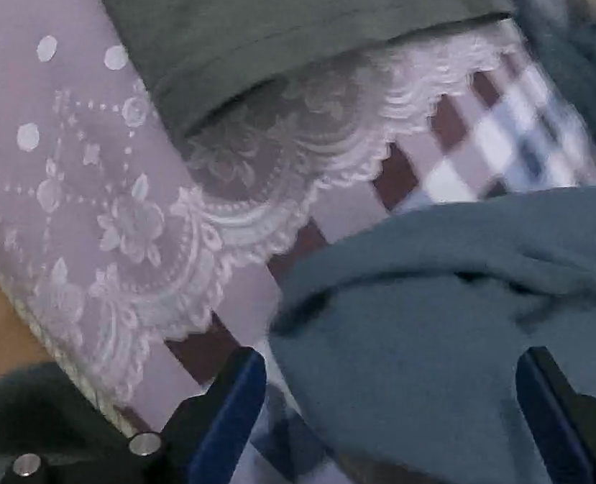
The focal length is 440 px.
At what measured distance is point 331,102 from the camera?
0.158 m

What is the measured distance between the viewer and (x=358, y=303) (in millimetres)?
141

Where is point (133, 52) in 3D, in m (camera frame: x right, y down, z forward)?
(-0.057, -0.061, 0.130)

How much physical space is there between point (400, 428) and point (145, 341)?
8.2 cm

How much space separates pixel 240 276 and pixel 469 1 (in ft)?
0.620

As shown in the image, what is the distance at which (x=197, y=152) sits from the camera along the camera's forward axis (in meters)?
0.136

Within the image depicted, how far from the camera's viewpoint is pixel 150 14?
126 mm

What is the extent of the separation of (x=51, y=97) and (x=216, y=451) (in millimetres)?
115

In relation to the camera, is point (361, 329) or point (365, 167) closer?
point (361, 329)

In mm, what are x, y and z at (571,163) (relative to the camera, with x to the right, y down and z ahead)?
(182, -54, 253)

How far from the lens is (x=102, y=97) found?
127 millimetres

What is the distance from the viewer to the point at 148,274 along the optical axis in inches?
5.13

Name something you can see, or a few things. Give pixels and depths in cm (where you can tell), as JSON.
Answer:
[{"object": "lilac lace-trimmed sheet", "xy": [59, 142]}, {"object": "checked bedspread", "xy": [489, 142], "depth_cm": 20.1}, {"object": "blue-grey garment", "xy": [467, 315]}]

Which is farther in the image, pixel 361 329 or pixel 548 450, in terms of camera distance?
pixel 361 329

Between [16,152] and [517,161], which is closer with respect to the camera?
[16,152]

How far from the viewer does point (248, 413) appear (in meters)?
0.099

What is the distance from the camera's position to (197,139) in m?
0.137

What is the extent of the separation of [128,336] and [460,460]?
0.358ft
